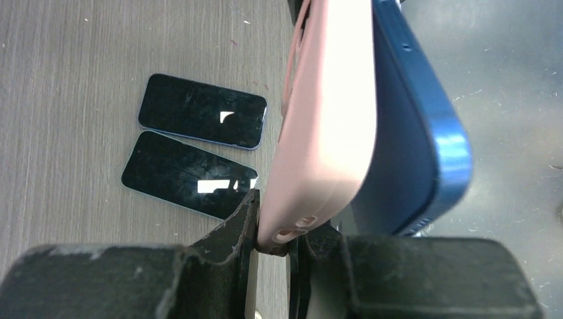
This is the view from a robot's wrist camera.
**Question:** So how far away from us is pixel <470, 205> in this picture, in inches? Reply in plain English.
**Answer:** In this image, the depth of pixel <470, 205> is roughly 15.9 in.

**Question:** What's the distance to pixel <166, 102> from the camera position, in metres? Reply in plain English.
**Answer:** The depth of pixel <166, 102> is 0.342 m.

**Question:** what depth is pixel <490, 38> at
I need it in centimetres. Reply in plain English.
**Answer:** The estimated depth of pixel <490, 38> from the camera is 45.6 cm.

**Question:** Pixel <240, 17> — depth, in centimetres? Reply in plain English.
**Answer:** Pixel <240, 17> lies at roughly 38.4 cm from the camera.

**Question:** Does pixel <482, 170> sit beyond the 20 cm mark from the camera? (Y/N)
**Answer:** Y

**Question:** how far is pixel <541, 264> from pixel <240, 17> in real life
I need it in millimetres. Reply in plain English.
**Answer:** Measured point to point, pixel <240, 17> and pixel <541, 264> are 552 mm apart.

